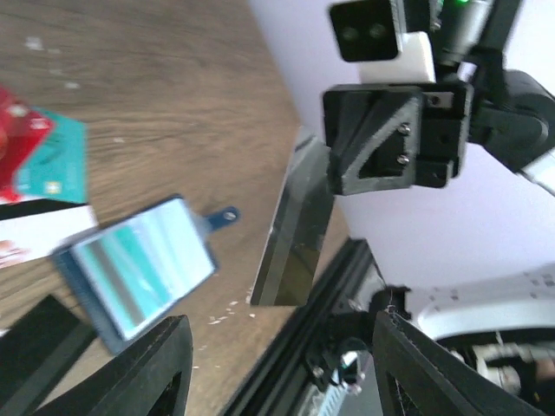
Operator: Tell me: point (186, 58) or point (193, 202), which is nearer the camera?
Robot: Point (193, 202)
Operator: Tell me: point (218, 79) or point (115, 184), which is nearer the camera?
Robot: Point (115, 184)
Operator: Tell me: point (138, 126) or point (136, 306), which is nearer the camera?
Robot: Point (136, 306)
Operator: Estimate how far from the lens point (177, 172) is.
Robot: Approximately 41.6 centimeters
Operator: How far apart, point to point, are point (177, 172) and point (218, 79)?
Robot: Approximately 21.3 centimeters
